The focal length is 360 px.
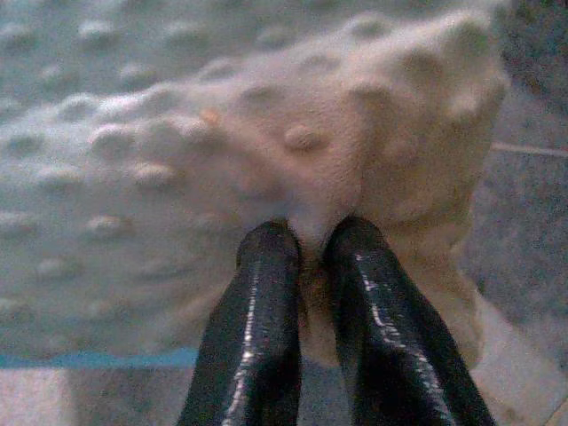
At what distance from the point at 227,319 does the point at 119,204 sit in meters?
0.053

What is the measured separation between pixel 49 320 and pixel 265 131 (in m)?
0.084

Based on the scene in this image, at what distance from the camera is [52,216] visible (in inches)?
3.89

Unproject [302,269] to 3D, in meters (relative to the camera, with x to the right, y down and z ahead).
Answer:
(0.004, 0.014, 0.091)

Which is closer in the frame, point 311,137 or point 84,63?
point 311,137

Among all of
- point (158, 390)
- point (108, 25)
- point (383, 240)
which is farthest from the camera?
point (158, 390)

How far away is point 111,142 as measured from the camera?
0.098 metres

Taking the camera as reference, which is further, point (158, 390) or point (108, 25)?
point (158, 390)

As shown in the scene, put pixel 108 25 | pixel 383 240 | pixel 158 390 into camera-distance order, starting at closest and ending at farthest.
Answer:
pixel 383 240, pixel 108 25, pixel 158 390

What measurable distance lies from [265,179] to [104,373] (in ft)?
1.435

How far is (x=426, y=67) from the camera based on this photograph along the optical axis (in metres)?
0.096

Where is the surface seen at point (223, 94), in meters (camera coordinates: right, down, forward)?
(-0.017, -0.032, 0.097)

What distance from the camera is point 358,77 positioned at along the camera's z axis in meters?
0.091

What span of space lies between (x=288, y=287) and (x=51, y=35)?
0.108 m

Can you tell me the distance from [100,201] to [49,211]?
0.015 metres

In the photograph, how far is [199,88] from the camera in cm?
10.0

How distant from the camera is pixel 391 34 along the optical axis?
0.319 ft

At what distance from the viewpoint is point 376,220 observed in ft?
0.330

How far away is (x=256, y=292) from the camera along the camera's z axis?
2.57 inches

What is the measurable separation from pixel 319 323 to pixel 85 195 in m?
0.072

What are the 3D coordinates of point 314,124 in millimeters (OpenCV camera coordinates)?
(7, -22, 89)

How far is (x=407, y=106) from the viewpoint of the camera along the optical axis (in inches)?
3.69

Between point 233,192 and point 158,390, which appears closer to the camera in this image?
point 233,192
